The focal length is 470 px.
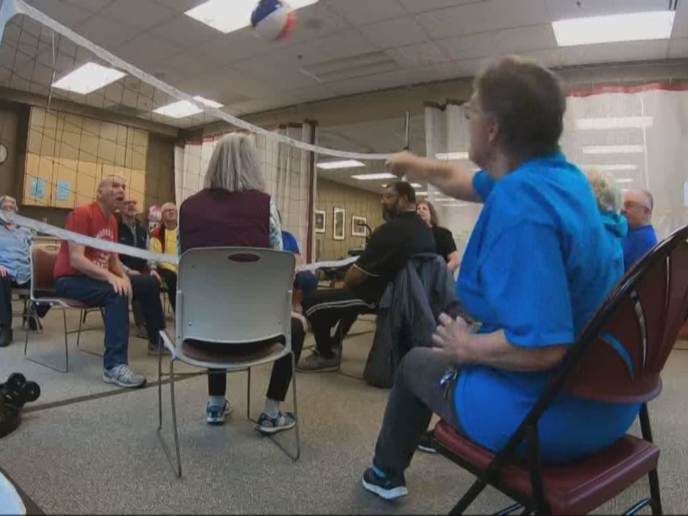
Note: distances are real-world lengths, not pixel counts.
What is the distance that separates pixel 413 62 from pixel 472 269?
4.72 metres

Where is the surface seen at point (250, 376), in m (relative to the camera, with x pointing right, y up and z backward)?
(-0.49, -0.61, -2.42)

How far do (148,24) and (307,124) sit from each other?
252 centimetres

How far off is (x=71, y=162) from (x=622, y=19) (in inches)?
245

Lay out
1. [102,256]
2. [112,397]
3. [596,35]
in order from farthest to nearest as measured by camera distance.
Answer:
[596,35]
[102,256]
[112,397]

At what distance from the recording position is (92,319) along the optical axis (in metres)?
4.54

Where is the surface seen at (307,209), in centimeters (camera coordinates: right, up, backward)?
(-50, 66, -637)

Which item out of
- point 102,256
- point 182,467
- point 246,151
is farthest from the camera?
point 102,256

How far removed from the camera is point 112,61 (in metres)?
2.03

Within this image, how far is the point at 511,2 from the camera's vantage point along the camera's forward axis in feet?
12.6

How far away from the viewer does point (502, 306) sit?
2.55 feet

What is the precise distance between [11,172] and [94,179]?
1.87 m

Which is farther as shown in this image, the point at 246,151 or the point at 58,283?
the point at 58,283

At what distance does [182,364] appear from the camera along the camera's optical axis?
2892 mm

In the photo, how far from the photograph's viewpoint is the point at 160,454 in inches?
62.7

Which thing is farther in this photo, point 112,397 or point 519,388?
point 112,397

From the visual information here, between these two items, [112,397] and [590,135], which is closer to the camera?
[112,397]

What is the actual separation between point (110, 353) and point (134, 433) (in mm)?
815

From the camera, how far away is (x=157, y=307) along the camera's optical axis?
2773mm

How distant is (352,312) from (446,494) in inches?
59.6

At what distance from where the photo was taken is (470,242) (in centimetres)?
86

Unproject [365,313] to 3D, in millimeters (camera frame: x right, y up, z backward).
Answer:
(126, -340, -2895)

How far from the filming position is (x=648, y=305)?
81 centimetres
